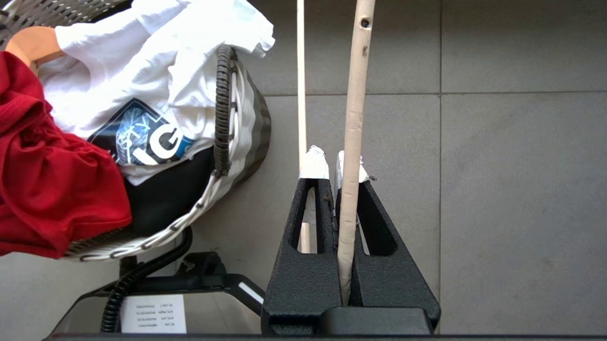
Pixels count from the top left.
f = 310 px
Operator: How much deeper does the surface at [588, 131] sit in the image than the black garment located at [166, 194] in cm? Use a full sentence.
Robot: The extra depth of the surface at [588, 131] over the black garment located at [166, 194] is 27.3 cm.
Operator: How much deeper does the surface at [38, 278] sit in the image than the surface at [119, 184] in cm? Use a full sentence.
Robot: The extra depth of the surface at [38, 278] over the surface at [119, 184] is 36.6 cm.
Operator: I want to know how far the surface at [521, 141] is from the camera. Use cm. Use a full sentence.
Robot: From where the picture was taken, the surface at [521, 141] is about 65.7 cm away.
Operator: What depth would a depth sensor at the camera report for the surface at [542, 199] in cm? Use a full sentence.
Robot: The estimated depth of the surface at [542, 199] from the camera is 65.9 cm.
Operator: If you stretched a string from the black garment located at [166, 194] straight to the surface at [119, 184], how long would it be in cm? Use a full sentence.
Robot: From the black garment located at [166, 194] to the surface at [119, 184] it is 5.2 cm.
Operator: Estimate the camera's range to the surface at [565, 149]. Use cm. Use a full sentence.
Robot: The camera sees the surface at [565, 149] at a depth of 65.4 cm.
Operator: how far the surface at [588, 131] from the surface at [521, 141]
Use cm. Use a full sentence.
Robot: In the real scene, the surface at [588, 131] and the surface at [521, 141] are separated by 13.8 cm, point to point.
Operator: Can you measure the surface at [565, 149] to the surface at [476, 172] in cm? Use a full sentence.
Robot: A string stretched from the surface at [565, 149] to the surface at [476, 172] would measure 19.1 cm.
